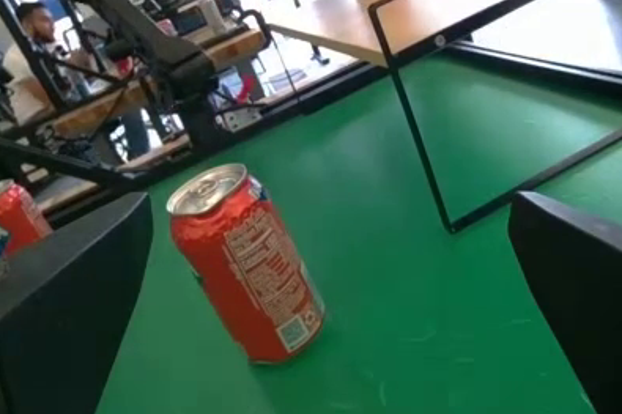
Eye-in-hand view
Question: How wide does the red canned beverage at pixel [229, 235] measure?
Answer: Around 6.2cm across.

